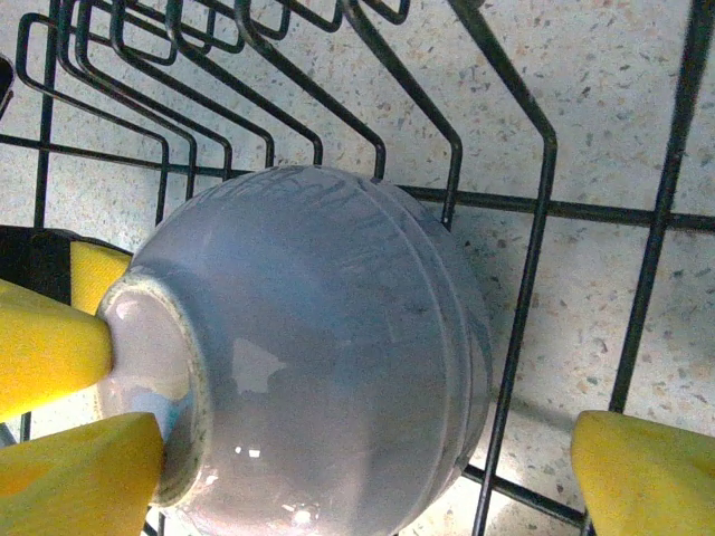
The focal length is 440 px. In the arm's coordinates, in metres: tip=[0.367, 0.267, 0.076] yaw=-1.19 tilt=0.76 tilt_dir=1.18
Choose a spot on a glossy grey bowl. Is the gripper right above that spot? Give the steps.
Glossy grey bowl: pixel (296, 321)
Spot straight below the gripper: (365, 434)
Offset right in the picture ≈ -0.004 m
Offset up in the picture ≈ 0.025 m
Picture right, in the arm's axes = (cos(yaw), sin(yaw)) = (cos(-1.19), sin(-1.19)) = (0.372, -0.928)
Picture up, in the arm's axes = (-sin(yaw), cos(yaw)) = (0.928, 0.372)
Move = offset right · picture right + offset up · picture up = -0.004 · (0.372, -0.928) + 0.025 · (0.928, 0.372) = (0.022, 0.013) m
Target = tip + move = (0.367, 0.267) + (0.022, 0.013) = (0.389, 0.280) m
Length of the move = √(0.022² + 0.013²) = 0.026 m
Lined up (within 0.02 m)? 0.026 ≥ 0.02, so no
